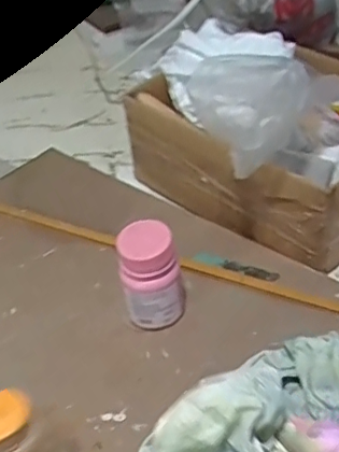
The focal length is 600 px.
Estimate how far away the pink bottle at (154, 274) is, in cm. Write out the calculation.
Edges: (138, 220), (163, 328)
Real size ≈ 10.7 cm
Apparent size = sqrt((163 - 138)^2 + (328 - 220)^2) = 111 px
Depth = focal length * real size / apparent size = 600 * 10.7 / 111 = 57.8 cm
